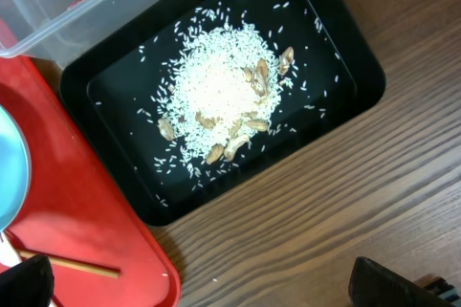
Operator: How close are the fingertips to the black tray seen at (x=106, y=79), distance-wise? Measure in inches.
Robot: 11.4
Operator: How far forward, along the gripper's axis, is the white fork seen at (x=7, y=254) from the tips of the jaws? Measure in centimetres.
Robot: 21.2
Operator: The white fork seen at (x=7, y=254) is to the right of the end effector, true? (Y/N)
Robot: N
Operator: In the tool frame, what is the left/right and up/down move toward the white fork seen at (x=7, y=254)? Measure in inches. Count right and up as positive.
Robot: (-9.1, -7.4)
